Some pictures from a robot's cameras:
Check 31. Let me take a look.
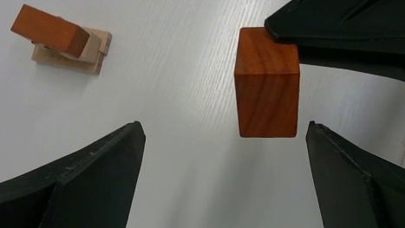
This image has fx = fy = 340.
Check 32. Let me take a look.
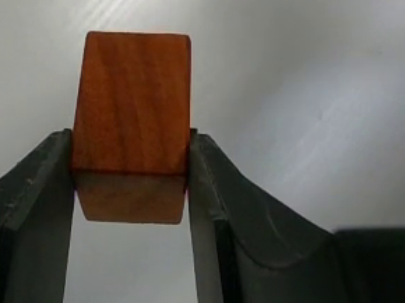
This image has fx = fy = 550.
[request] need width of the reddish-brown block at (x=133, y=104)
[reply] approximately 2.8 cm
